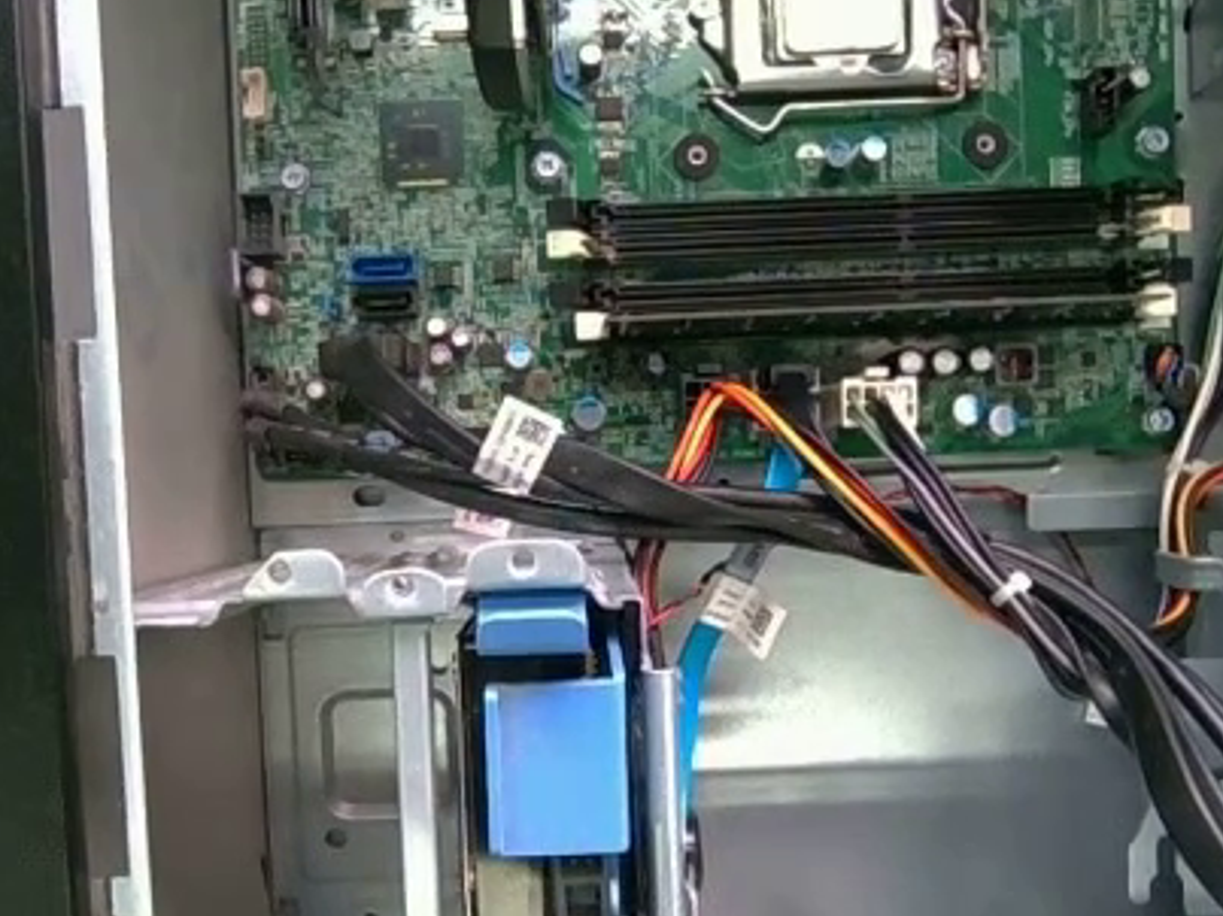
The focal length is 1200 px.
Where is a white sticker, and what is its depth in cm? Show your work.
Position in the image: (523, 435)
Opposite edges: (498, 484), (536, 408)
Span in the image = √((536 - 498)² + (484 - 408)²) = 85 px
Real span ≈ 1.8 cm
Depth = focal length × real span / span in the image = 1200 × 1.8 / 85 = 25.4 cm
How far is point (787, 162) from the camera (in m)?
0.31
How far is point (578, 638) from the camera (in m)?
0.18
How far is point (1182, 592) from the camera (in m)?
0.29
